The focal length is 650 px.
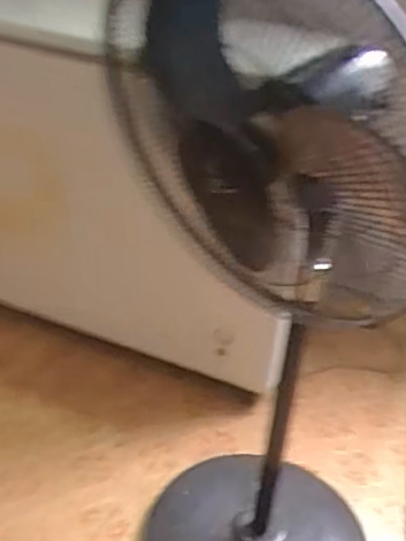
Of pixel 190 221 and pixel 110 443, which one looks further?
pixel 110 443

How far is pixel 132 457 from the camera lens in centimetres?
138.6

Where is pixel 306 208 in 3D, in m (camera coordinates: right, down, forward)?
(0.136, -0.081, 0.842)

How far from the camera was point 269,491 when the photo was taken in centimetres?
125.2

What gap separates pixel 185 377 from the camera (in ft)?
5.23

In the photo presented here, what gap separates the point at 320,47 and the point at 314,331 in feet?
3.67

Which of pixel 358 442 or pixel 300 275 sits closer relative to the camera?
pixel 300 275

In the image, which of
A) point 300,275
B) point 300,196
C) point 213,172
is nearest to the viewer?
point 213,172

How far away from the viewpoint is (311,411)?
5.116ft

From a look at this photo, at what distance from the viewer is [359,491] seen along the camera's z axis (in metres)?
1.35

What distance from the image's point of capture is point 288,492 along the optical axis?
1.29 meters

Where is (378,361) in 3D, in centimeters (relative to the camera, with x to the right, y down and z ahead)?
(46.9, 24.3, 170.5)

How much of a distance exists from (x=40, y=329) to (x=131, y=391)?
315mm

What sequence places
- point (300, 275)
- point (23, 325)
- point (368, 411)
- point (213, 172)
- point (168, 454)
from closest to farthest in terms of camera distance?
point (213, 172)
point (300, 275)
point (168, 454)
point (368, 411)
point (23, 325)

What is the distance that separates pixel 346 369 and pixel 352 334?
0.316ft

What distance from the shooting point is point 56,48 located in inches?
56.16

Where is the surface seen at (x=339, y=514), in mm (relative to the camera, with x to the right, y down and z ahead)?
(262, 467, 1229)

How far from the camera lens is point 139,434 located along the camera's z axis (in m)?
1.43

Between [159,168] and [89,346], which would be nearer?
[159,168]

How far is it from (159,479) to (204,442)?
129mm

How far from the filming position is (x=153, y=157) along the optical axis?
891 mm

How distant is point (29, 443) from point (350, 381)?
2.616 ft

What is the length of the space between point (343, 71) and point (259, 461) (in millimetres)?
845
